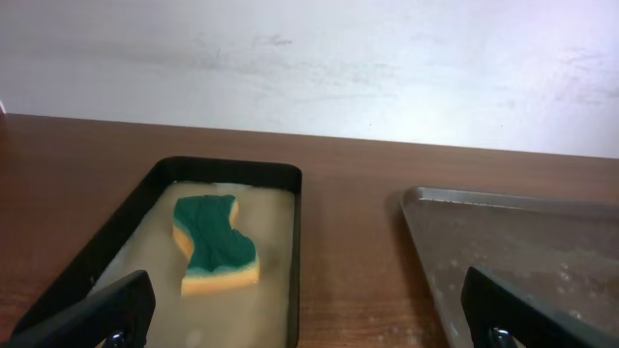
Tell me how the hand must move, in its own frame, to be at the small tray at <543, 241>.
The gripper should go 29.6 cm to the right, 17.6 cm down and 24.7 cm forward.

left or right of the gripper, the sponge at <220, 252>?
Left, no doubt.

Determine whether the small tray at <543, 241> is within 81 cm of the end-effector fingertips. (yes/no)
yes

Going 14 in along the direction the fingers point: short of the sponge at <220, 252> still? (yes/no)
no

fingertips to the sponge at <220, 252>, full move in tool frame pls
In the end effector's own frame, reaching the sponge at <220, 252> takes a move of 8.1 cm to the left, 11.7 cm down and 15.4 cm forward.

